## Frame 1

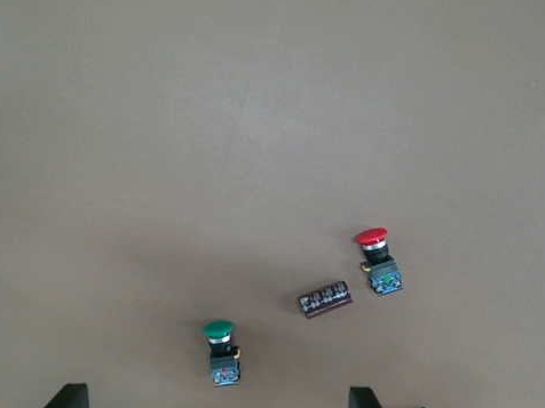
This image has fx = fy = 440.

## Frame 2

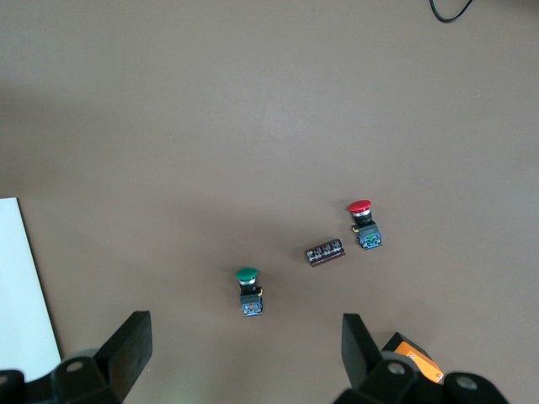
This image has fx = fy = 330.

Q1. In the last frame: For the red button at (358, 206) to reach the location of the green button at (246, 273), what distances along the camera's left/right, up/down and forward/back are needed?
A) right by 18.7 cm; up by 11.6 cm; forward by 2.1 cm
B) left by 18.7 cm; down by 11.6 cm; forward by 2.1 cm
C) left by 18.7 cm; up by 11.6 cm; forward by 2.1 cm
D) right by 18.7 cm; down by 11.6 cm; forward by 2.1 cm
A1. B)

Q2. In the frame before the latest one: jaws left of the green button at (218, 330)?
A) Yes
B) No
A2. B)

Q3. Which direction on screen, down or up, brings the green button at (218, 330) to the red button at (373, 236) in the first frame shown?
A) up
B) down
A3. A)

